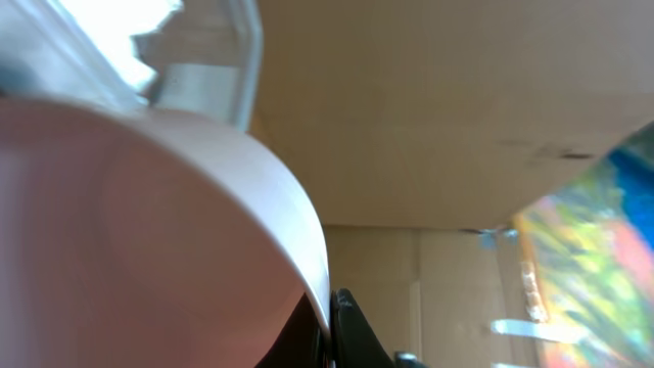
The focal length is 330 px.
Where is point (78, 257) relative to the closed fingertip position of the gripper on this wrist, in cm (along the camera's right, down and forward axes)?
(-9.5, -0.6, 3.0)

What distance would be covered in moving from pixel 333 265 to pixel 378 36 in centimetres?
90.4

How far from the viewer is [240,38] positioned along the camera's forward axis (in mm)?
301

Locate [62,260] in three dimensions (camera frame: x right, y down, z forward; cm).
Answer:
(-9.9, 2.8, 12.2)

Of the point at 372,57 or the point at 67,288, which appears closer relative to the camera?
the point at 67,288

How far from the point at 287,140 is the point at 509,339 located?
97.4 centimetres

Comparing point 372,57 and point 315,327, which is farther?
point 372,57

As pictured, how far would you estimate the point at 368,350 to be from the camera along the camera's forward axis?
0.197 feet

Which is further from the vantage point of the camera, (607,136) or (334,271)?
(334,271)

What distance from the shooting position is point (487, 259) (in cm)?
119.6

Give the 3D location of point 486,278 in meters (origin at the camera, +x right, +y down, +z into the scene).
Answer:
(0.561, 0.330, 1.168)

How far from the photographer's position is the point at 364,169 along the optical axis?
0.861m

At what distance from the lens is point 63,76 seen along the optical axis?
0.179m

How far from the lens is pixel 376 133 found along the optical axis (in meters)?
0.726

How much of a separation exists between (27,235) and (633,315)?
5.393 ft

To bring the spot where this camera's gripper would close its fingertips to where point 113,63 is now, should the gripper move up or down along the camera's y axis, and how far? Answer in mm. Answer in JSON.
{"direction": "up", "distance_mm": 116}

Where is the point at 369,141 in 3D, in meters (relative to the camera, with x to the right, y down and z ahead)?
(0.093, -0.099, 0.755)

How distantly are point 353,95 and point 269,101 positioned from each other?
167mm

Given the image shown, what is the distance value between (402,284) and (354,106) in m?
0.768

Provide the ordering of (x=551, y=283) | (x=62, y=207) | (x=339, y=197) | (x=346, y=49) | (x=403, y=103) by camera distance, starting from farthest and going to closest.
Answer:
(x=551, y=283) > (x=339, y=197) > (x=403, y=103) > (x=346, y=49) > (x=62, y=207)

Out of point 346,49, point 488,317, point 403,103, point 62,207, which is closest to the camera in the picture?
point 62,207

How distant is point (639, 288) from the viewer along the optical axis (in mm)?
1194

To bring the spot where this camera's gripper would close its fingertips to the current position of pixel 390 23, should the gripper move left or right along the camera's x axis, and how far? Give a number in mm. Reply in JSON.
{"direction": "right", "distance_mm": 93}

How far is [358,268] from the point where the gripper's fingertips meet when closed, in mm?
1169

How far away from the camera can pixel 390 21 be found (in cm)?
48.6

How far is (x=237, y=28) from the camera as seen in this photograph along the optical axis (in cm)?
30.3

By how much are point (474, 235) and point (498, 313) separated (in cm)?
27.5
